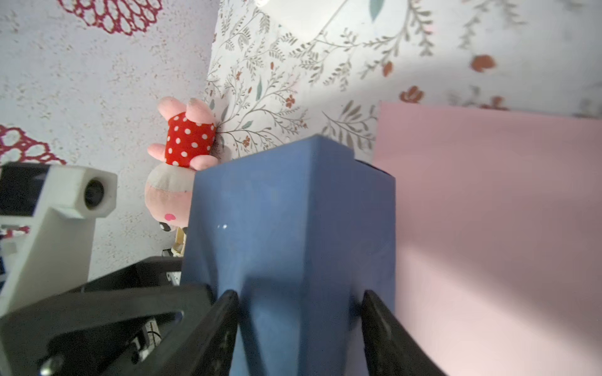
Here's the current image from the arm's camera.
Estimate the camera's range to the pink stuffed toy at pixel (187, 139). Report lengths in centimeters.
31.6
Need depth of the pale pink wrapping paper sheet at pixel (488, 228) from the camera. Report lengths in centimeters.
11.5
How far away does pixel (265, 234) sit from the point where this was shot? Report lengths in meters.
0.097
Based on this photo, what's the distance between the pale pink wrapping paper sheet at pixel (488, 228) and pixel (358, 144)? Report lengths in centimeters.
9.7
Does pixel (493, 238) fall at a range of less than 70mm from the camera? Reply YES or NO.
NO
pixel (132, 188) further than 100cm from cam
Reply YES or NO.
NO
